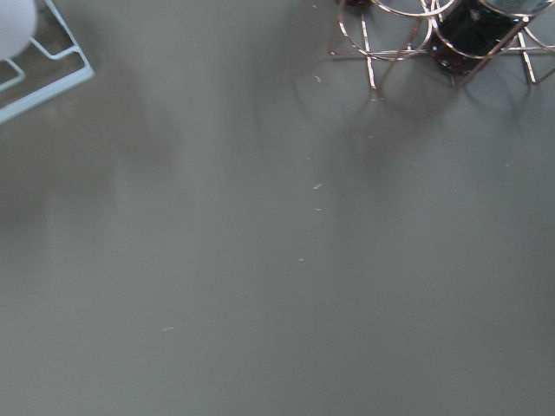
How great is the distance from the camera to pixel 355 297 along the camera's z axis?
37.3 cm

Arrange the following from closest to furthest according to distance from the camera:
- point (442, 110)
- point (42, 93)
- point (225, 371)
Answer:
point (225, 371), point (42, 93), point (442, 110)

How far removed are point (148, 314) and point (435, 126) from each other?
33.6 centimetres

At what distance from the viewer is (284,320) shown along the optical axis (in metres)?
0.365

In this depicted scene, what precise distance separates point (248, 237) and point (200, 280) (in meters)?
0.058

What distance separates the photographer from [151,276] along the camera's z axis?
0.365 metres

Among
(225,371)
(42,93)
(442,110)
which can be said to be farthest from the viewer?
(442,110)

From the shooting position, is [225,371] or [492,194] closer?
[225,371]

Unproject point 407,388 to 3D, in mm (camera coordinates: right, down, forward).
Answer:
(115, 159, 359)

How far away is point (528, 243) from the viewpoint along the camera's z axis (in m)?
0.396

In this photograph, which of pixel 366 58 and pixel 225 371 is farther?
pixel 366 58

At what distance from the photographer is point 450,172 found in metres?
0.406

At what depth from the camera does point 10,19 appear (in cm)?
30.3

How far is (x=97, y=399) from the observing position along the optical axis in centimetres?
34.0

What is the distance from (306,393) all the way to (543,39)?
456 mm

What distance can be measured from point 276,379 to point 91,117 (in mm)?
302

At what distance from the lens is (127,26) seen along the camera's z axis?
1.372 ft

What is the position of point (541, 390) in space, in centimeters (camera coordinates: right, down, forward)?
(24.1, 16.5, 36.6)

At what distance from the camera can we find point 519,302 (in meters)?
0.382

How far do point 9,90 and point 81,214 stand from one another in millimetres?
147

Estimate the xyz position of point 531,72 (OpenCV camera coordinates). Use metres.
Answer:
(0.275, -0.150, 0.436)

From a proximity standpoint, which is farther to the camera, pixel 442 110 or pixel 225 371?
pixel 442 110

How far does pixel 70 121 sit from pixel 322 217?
261mm
